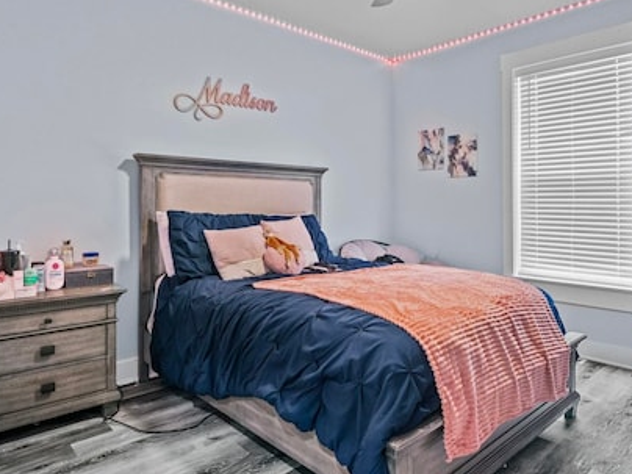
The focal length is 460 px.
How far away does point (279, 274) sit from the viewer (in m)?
3.04

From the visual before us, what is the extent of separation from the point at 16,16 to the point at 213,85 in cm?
126

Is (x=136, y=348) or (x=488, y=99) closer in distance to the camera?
(x=136, y=348)

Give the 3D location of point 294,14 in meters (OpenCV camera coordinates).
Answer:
(-0.17, -1.82, 3.68)

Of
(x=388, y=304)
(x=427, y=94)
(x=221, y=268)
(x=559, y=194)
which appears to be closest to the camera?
(x=388, y=304)

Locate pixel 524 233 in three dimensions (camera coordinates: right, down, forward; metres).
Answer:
(1.79, -0.03, 3.90)

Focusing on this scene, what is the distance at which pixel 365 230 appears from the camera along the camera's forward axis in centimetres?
466

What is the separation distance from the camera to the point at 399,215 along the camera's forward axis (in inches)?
191

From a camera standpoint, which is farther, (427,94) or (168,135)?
(427,94)

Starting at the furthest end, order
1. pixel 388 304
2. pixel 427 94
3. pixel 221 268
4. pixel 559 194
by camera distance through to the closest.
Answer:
1. pixel 427 94
2. pixel 559 194
3. pixel 221 268
4. pixel 388 304

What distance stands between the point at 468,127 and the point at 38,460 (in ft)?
12.7

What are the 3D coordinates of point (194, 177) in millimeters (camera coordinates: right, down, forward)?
(-856, -429, 3285)

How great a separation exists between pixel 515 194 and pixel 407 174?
3.87 feet

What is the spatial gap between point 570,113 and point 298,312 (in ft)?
9.43

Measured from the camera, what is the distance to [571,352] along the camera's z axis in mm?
2407

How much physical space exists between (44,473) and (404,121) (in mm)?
4045

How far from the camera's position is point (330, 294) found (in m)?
2.27

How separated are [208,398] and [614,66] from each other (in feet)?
11.8

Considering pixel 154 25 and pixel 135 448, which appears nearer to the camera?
pixel 135 448

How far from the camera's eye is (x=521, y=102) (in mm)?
3818

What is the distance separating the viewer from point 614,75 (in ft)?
10.8

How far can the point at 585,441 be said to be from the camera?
7.56ft

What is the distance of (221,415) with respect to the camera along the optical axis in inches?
104
